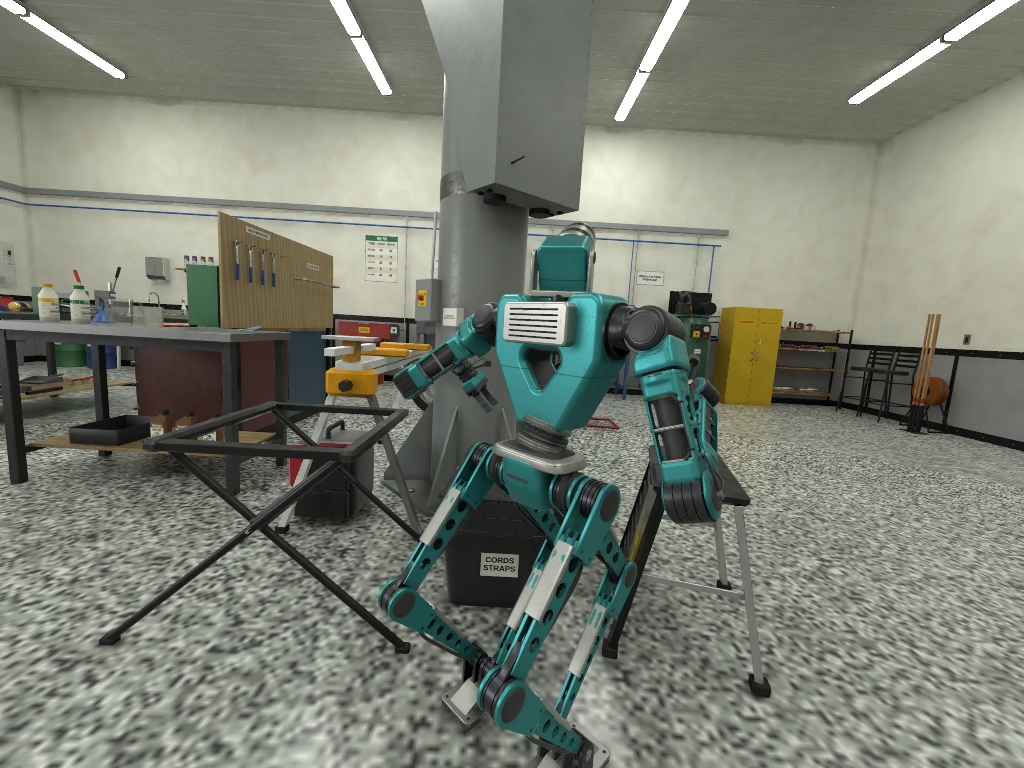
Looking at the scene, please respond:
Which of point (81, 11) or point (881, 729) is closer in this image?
point (881, 729)

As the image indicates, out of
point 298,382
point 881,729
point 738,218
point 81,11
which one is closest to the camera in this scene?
point 881,729

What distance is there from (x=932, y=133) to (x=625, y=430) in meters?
6.072

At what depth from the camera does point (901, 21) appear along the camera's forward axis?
4.146 meters

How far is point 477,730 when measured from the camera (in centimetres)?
106.5

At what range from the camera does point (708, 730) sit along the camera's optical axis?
110.2 cm

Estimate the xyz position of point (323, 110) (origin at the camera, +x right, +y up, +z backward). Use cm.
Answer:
(-287.2, 416.8, -655.1)

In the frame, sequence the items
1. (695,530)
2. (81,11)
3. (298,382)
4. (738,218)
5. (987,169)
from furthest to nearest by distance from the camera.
(738,218) > (987,169) > (81,11) > (298,382) > (695,530)

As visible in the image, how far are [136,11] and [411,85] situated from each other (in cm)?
291.9

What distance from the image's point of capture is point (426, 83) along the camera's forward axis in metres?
5.701

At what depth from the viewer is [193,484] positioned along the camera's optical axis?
2457 mm

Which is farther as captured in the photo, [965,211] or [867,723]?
[965,211]

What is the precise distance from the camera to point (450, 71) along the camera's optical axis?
2215 mm

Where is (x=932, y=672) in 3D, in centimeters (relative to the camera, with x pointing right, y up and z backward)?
(131.7, -90.3, -134.6)

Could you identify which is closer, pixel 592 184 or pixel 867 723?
pixel 867 723

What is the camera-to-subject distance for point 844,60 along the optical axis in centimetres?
475.9

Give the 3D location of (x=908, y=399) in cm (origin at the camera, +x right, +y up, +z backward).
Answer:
(546.0, -21.3, -592.0)

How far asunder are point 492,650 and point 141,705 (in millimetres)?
906

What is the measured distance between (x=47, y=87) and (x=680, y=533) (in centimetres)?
1022.8

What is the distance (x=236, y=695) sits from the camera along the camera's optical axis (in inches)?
44.24

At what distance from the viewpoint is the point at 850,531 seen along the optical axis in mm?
2341

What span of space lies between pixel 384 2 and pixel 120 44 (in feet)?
11.933

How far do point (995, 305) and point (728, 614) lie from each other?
606.9 cm
